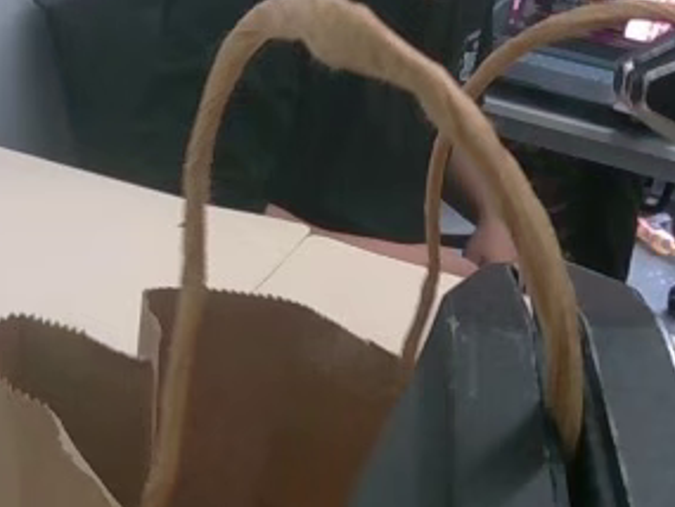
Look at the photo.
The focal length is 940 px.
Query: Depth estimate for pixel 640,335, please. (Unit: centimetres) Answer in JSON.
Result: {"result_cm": 7.3}
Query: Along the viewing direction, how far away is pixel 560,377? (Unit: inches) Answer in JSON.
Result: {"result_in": 2.7}
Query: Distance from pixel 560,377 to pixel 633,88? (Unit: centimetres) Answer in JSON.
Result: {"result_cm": 10.9}
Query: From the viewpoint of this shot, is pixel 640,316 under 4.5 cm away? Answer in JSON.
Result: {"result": false}
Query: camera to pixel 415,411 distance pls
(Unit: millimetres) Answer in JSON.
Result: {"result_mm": 69}
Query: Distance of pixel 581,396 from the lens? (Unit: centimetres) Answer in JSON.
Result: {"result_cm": 6.8}
